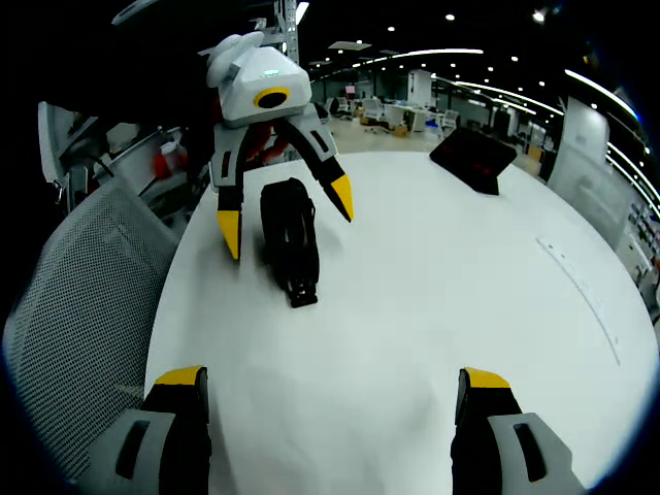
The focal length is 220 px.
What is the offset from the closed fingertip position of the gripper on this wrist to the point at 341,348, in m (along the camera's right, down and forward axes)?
(0.003, 0.007, 0.039)

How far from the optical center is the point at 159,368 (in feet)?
0.461

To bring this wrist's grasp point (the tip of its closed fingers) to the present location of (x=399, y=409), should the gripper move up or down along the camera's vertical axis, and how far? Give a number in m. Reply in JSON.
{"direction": "down", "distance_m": 0.043}

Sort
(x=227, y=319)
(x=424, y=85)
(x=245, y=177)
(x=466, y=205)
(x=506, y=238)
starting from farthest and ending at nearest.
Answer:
1. (x=424, y=85)
2. (x=245, y=177)
3. (x=466, y=205)
4. (x=506, y=238)
5. (x=227, y=319)

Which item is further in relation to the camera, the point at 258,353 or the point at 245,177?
the point at 245,177

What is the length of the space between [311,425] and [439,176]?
1.588 ft

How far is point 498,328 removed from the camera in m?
0.159

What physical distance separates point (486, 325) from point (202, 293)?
0.963ft

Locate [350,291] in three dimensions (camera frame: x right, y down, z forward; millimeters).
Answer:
(16, 28, 205)

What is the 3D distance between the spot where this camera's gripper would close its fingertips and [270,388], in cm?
6.3

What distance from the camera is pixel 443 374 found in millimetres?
139

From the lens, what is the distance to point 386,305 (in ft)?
0.626

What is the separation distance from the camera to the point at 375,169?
0.436 m

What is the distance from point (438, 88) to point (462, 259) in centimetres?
589.2

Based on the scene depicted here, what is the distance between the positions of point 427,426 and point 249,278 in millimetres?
215

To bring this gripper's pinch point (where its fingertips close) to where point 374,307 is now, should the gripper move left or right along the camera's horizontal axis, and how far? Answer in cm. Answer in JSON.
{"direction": "right", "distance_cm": 3.4}

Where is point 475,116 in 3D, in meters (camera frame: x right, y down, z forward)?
(3.549, -3.621, 3.637)

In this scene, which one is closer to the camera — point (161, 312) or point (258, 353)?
point (258, 353)

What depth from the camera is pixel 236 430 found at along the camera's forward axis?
113 mm

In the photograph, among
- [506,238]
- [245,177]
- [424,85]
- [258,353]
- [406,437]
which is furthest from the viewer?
[424,85]

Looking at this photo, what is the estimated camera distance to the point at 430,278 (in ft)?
0.686

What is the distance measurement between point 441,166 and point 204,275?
560 mm

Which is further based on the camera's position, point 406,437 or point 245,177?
point 245,177

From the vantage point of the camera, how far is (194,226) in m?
0.314

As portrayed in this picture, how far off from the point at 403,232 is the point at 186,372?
262mm

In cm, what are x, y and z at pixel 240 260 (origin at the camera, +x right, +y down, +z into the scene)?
(-10.9, -0.2, 24.3)

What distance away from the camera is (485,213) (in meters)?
0.298
